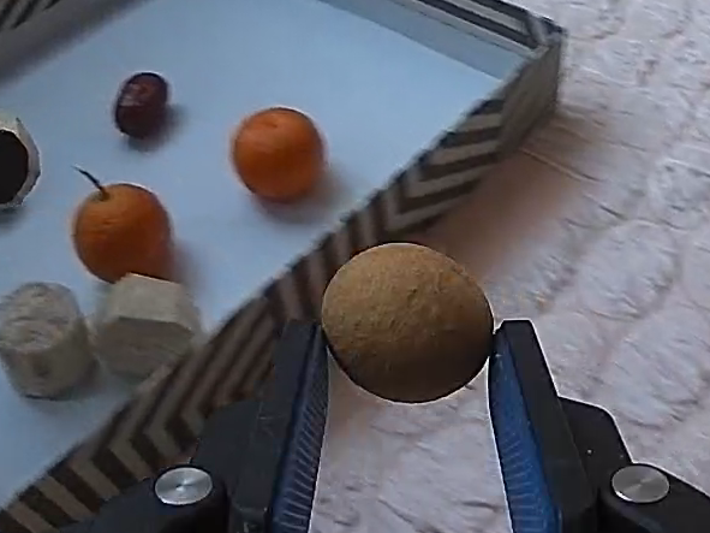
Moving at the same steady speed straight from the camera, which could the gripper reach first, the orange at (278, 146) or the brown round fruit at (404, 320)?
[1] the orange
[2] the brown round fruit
[2]
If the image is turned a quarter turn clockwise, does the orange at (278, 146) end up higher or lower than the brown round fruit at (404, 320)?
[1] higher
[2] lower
[1]
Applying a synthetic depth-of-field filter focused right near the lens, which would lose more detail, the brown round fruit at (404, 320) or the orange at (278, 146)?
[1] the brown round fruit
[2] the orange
[2]
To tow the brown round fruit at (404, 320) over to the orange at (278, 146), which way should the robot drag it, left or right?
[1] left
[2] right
[1]
